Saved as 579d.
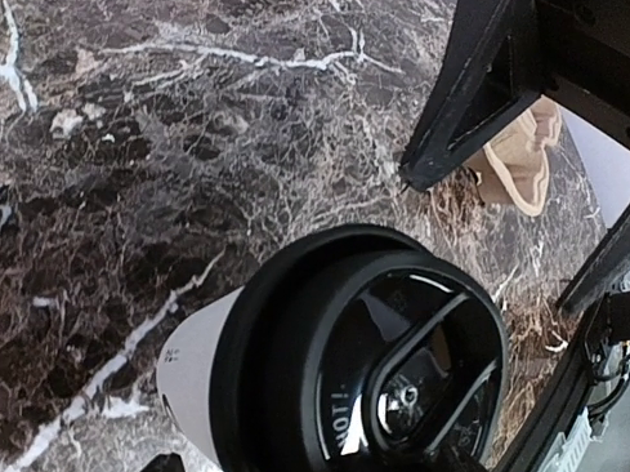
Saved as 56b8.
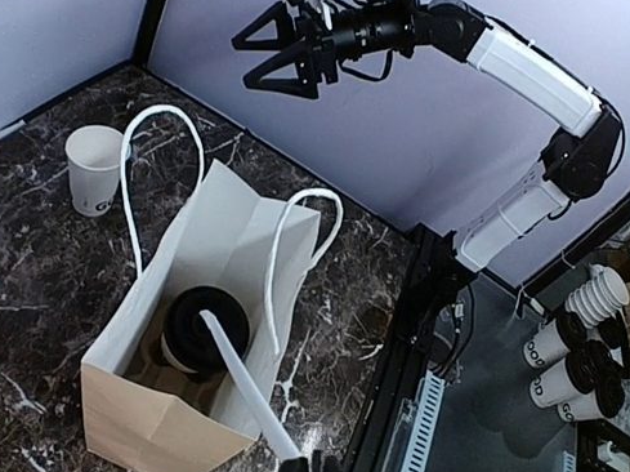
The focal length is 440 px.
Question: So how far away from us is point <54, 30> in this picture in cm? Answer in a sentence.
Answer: The camera is separated from point <54, 30> by 59.9 cm.

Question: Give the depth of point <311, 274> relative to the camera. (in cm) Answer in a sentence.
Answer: Point <311, 274> appears at a camera distance of 70.8 cm.

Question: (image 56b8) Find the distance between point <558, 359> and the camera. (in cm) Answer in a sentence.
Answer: The depth at point <558, 359> is 75.7 cm.

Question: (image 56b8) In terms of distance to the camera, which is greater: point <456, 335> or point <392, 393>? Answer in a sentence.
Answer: Checking point <456, 335> against point <392, 393>, the farther from the camera turns out to be point <456, 335>.

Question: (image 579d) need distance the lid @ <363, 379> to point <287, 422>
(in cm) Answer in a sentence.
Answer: A straight line from the lid @ <363, 379> to point <287, 422> would be 2.2 cm long.

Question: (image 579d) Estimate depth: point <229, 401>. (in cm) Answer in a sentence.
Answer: Point <229, 401> has a depth from the camera of 8.5 cm.

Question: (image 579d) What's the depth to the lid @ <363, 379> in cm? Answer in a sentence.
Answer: From where the picture was taken, the lid @ <363, 379> is about 9.5 cm away.

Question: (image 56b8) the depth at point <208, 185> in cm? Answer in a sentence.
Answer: Along the camera's viewing axis, point <208, 185> is 35.4 cm out.

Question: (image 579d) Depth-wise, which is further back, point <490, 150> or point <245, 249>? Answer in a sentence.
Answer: Of the two, point <490, 150> and point <245, 249>, the farther is point <490, 150>.

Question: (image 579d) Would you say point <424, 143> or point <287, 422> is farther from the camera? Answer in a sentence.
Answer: Between point <424, 143> and point <287, 422>, the one lying at greater depth is point <424, 143>.

